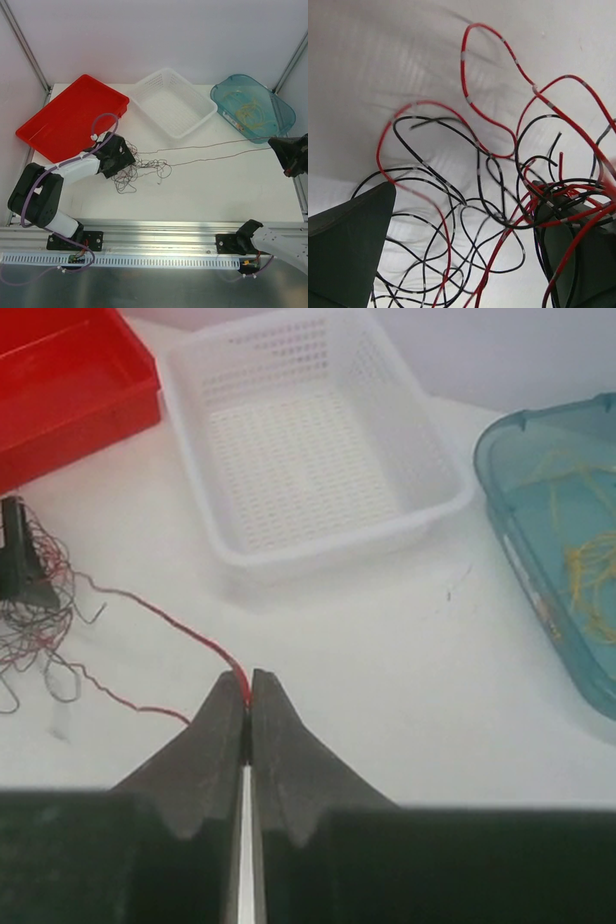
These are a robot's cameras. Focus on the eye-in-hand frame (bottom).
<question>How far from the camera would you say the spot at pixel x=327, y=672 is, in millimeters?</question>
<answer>688 millimeters.</answer>
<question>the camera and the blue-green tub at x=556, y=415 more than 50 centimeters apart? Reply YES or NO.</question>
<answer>YES.</answer>
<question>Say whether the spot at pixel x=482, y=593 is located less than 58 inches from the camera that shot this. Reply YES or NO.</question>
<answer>YES.</answer>
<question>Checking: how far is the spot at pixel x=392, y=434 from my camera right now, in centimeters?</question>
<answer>79.0 centimeters.</answer>
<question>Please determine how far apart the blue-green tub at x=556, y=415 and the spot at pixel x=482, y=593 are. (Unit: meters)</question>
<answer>0.217 meters.</answer>
